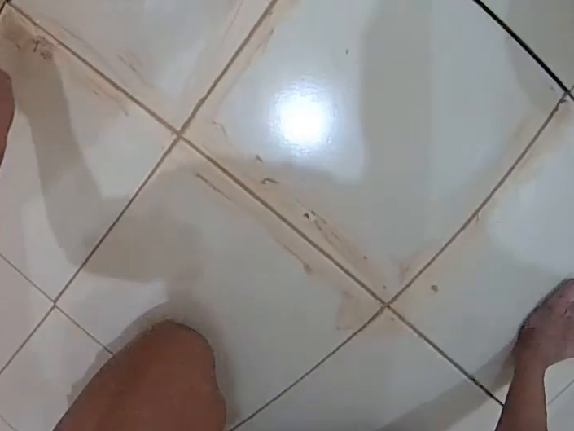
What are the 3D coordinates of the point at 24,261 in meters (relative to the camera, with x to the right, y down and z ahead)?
(-0.342, 0.070, 0.601)

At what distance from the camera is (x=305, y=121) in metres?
0.505

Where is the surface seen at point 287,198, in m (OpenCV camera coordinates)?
(0.001, -0.018, 0.533)

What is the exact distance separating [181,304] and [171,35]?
314 millimetres

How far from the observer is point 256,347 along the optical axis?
0.601m

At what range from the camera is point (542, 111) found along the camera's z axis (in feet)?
1.574

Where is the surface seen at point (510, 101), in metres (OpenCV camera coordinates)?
(0.240, -0.103, 0.480)

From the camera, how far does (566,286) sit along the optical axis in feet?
1.736

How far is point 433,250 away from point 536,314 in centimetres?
16.6

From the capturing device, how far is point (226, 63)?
0.491m

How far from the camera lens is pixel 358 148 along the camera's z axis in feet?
1.684

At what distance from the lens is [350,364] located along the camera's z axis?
0.587 metres

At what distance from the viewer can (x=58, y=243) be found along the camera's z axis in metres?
0.585

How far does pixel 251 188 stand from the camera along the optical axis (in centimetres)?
53.2
